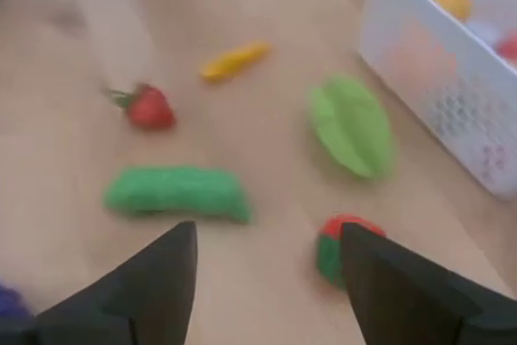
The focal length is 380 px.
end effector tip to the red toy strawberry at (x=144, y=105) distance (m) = 0.19
